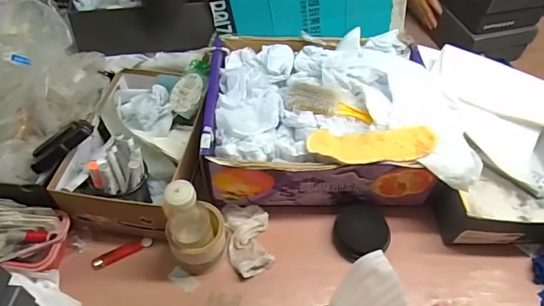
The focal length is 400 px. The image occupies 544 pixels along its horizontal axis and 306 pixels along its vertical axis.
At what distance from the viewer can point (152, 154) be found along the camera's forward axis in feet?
2.306

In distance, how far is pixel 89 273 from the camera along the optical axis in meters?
0.637

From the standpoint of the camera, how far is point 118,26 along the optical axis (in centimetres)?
89.7

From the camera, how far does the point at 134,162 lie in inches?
23.75

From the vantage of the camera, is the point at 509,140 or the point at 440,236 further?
the point at 509,140

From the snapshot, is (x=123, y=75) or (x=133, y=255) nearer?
(x=133, y=255)

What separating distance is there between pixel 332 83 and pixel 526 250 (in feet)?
1.429

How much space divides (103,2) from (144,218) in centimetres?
42.6

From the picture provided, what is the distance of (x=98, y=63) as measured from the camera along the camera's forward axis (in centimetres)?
74.8

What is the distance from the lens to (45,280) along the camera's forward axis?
2.022 feet

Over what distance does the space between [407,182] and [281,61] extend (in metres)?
0.322

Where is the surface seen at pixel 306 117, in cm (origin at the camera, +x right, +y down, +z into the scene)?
(6.1, -6.3, 70.5)

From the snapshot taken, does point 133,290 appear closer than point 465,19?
Yes

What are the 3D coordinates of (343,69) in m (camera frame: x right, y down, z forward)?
(0.128, -0.148, 0.720)

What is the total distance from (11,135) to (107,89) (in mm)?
173

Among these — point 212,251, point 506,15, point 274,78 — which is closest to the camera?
point 212,251

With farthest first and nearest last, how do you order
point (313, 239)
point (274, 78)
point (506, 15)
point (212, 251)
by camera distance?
point (506, 15), point (274, 78), point (313, 239), point (212, 251)

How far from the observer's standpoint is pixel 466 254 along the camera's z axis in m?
0.685

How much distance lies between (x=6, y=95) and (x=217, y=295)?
460 mm

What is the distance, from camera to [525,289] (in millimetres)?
651

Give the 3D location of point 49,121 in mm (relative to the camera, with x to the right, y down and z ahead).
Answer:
(-381, -54, 691)

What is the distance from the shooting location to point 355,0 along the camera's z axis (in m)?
0.754

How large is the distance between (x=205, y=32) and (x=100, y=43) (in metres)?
0.284
